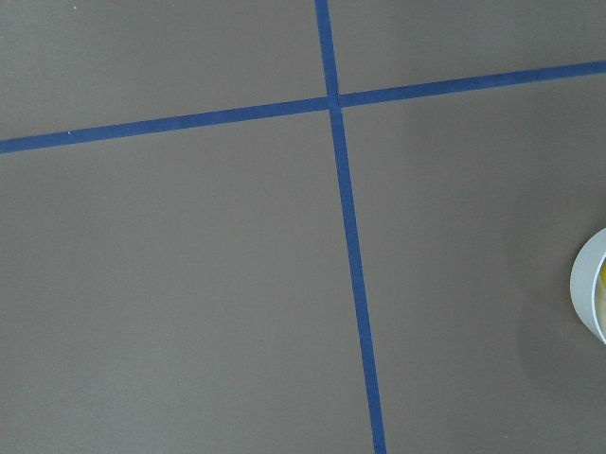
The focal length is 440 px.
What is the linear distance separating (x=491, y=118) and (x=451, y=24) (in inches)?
3.21

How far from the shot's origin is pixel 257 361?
1.184 ft

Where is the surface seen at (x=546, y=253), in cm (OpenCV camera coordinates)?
(20.1, 2.0, 36.2)

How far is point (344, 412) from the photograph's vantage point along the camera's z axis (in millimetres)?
366

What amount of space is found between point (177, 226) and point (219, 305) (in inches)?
2.85

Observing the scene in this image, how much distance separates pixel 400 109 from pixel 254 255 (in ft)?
0.54

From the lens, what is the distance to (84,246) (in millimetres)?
350

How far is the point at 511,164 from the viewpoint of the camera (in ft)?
1.17

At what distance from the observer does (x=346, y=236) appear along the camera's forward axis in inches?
14.02

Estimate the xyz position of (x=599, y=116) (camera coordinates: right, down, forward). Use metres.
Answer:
(0.241, -0.091, 0.355)

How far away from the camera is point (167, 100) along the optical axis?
345 mm

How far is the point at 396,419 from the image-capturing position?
36.8 cm

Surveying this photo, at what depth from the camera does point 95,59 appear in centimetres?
34.1

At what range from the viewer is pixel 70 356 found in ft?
1.17

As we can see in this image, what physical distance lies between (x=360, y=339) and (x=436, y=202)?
0.419ft

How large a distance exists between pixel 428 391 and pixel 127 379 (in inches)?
9.79

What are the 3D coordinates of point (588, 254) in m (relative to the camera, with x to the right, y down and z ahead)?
(0.220, 0.020, 0.338)

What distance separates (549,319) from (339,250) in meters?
0.19
